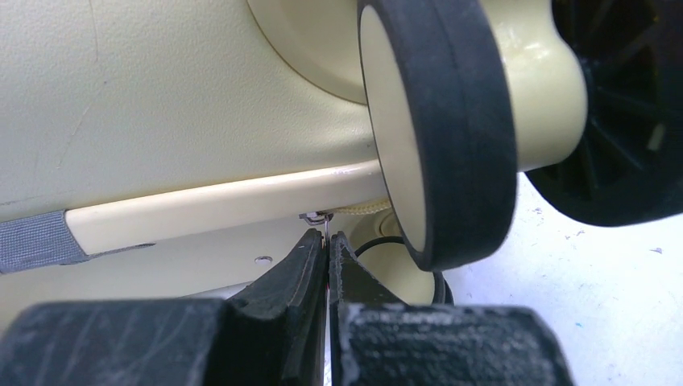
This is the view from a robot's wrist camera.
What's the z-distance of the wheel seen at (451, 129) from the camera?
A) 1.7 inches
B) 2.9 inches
A)
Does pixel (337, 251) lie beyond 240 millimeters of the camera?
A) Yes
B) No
B)
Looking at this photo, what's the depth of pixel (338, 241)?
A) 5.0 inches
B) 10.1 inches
A)
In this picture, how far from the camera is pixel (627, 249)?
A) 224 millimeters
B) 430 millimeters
A)
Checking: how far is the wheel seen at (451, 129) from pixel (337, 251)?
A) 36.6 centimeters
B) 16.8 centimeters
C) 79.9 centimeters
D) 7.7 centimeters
D)
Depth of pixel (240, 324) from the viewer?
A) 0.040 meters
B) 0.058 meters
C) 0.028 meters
A)
